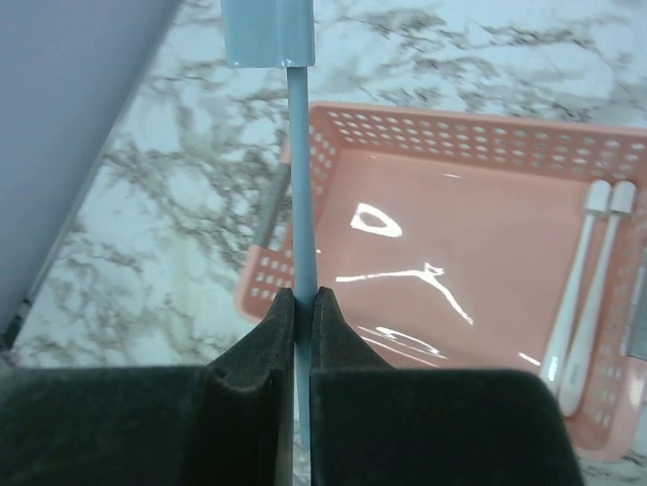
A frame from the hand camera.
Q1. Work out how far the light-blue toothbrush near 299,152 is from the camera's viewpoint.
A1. 11.4 cm

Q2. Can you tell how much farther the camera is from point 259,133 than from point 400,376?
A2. 46.5 cm

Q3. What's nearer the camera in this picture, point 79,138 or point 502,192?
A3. Point 502,192

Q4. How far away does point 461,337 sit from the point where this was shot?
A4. 34.7 cm

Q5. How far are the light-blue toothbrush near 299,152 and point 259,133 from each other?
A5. 40.9 cm

